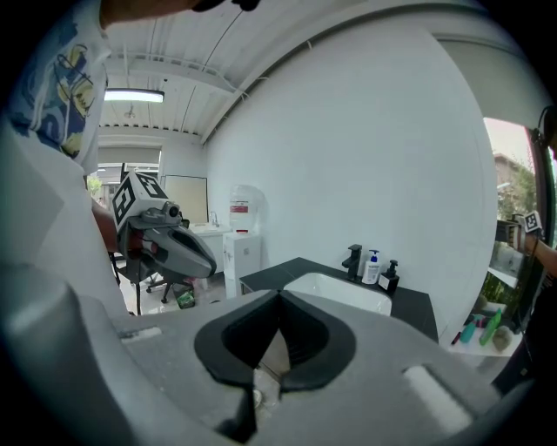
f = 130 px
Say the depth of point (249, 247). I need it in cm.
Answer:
115.1 cm
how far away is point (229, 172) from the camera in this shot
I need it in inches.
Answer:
69.9 in
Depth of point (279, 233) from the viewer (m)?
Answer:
1.070 m
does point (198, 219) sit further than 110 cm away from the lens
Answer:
Yes
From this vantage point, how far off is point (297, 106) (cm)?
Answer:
84.6 cm
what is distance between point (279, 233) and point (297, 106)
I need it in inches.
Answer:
41.4 in
